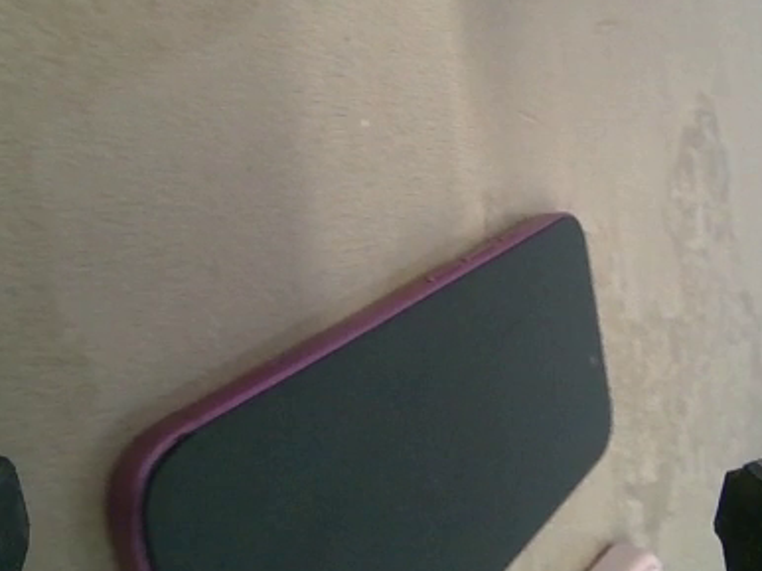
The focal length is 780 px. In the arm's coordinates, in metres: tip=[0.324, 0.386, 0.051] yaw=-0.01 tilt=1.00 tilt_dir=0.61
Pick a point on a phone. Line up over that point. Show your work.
Phone: at (312, 522)
Spot straight below the gripper: (209, 464)
Offset right in the picture ≈ 0.022 m
Offset up in the picture ≈ -0.014 m
Picture right, in the arm's axes = (cos(yaw), sin(yaw)) = (cos(-0.01), sin(-0.01)) = (1.000, -0.010)
Picture up, in the arm's axes = (-sin(yaw), cos(yaw)) = (0.010, 1.000)
Move = offset right * picture right + offset up * picture up = 0.022 * (1.000, -0.010) + (-0.014) * (0.010, 1.000) = (0.022, -0.014) m
Goal = tip + move = (0.324, 0.386) + (0.022, -0.014) = (0.346, 0.372) m
Length of the move = sqrt(0.022^2 + (-0.014)^2) = 0.026 m
Lined up before the move (within 0.02 m)? 0.026 >= 0.02, so no
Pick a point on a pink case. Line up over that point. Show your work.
Pink case: at (141, 455)
Spot straight below the gripper: (209, 464)
Offset right in the picture ≈ -0.009 m
Offset up in the picture ≈ 0.003 m
Picture right, in the arm's axes = (cos(yaw), sin(yaw)) = (cos(-0.01), sin(-0.01)) = (1.000, -0.010)
Picture up, in the arm's axes = (-sin(yaw), cos(yaw)) = (0.010, 1.000)
Move = offset right * picture right + offset up * picture up = -0.009 * (1.000, -0.010) + 0.003 * (0.010, 1.000) = (-0.009, 0.003) m
Goal = tip + move = (0.324, 0.386) + (-0.009, 0.003) = (0.315, 0.389) m
Length of the move = sqrt((-0.009)^2 + 0.003^2) = 0.009 m
Lined up before the move (within 0.02 m)? 0.009 < 0.02, so yes
